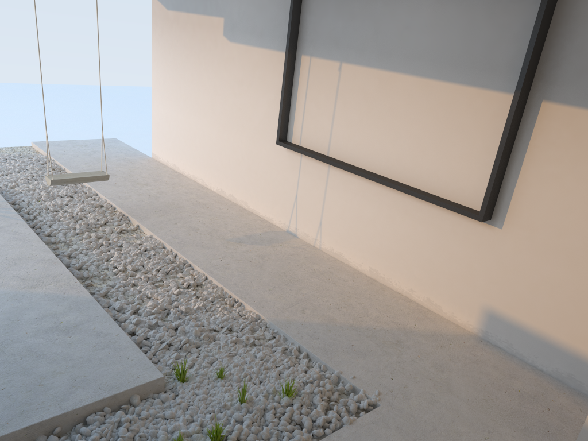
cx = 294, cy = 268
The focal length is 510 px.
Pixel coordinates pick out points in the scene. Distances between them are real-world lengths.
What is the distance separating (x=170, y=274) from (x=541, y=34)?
2.70 meters

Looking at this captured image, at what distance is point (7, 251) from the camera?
345 centimetres

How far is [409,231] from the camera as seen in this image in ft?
11.6

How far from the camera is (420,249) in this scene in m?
3.50

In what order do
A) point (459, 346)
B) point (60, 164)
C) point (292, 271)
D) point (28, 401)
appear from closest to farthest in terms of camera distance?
point (28, 401), point (459, 346), point (292, 271), point (60, 164)

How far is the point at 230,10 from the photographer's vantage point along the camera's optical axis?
453 centimetres

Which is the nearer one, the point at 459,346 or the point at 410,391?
the point at 410,391

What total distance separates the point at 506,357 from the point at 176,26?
450cm

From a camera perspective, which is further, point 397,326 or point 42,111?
point 42,111

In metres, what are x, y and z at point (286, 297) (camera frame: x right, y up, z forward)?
(-0.05, -0.20, 3.47)

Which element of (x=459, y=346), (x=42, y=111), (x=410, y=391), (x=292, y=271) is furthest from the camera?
(x=42, y=111)

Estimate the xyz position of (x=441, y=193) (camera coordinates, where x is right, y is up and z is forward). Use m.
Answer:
(0.95, 0.48, 3.27)

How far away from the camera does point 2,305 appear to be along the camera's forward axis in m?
2.86

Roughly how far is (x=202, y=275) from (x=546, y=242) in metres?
2.24

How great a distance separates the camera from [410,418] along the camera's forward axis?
250 centimetres

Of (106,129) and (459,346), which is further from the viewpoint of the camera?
(106,129)

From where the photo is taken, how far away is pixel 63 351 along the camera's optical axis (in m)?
2.56

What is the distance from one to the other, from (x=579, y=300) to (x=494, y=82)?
130 cm

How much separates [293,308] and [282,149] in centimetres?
166

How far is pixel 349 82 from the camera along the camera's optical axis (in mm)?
3653

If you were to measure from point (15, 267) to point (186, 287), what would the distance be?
3.58 feet

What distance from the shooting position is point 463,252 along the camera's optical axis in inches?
128

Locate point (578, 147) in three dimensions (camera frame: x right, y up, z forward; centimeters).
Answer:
(147, 63, 262)
